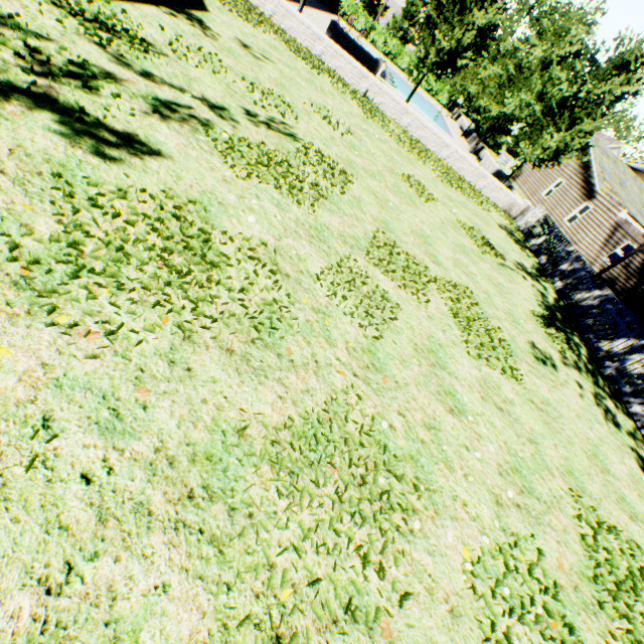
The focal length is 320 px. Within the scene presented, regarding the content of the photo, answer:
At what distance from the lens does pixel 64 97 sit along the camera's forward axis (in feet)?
13.2

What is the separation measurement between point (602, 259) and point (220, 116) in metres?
24.9

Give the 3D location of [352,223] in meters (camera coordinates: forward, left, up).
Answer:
(6.30, -0.60, 1.92)

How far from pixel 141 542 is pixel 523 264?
1407 cm

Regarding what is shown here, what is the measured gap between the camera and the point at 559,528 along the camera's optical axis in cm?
420

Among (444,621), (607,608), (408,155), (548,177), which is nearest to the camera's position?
(444,621)

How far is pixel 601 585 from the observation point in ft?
13.0

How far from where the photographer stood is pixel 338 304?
4.51 metres

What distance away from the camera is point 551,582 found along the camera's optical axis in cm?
358

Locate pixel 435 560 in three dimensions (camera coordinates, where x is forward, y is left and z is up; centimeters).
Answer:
(297, -105, -221)

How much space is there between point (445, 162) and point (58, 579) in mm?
18940

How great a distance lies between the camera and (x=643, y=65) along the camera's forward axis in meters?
13.7

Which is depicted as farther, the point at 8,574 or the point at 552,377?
the point at 552,377

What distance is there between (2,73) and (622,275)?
29301 millimetres

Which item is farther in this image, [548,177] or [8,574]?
[548,177]

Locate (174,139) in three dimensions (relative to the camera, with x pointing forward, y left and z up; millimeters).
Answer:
(4746, 2173, 2692)

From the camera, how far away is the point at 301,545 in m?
2.45

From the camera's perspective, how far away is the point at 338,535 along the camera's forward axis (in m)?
2.61

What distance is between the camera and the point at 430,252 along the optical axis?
7.68 m

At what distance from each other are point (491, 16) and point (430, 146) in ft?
16.5

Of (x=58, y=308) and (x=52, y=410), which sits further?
(x=58, y=308)

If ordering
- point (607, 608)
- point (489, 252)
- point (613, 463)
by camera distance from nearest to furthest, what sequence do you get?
point (607, 608) → point (613, 463) → point (489, 252)

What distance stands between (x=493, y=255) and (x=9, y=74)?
1160cm
